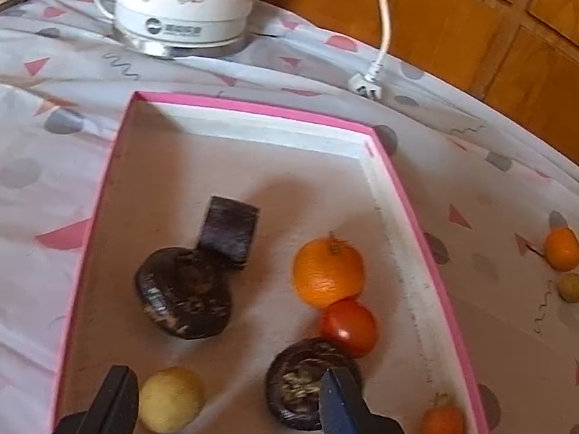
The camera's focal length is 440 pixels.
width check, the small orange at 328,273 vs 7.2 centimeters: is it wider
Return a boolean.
false

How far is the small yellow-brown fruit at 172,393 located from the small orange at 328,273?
9.6 centimeters

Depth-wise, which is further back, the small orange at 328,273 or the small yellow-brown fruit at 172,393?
the small orange

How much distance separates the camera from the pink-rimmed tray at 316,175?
30.8 centimeters

